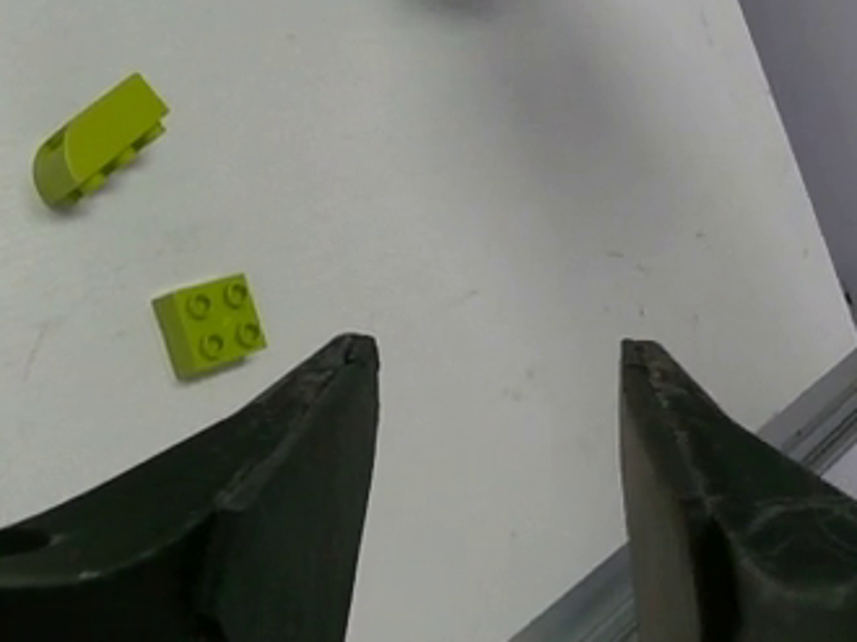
**What's the biggest dimension of the yellow-green lego located at 120,120?
(1) 92 millimetres (2) 34 millimetres (3) 56 millimetres**
(3)

**Does the width of the green lego located at 206,321 exceed 10 millimetres?
(1) No (2) Yes**
(2)

**The yellow-green lego located at 120,120 width? Roughly is fine.**
23 millimetres.

**What distance is the yellow-green lego located at 120,120 from the camera at?
(1) 597 millimetres (2) 368 millimetres**
(2)

**How far away does the green lego located at 206,321 sit from the point where this was shot?
(1) 563 millimetres (2) 389 millimetres (3) 185 millimetres (4) 268 millimetres**
(2)

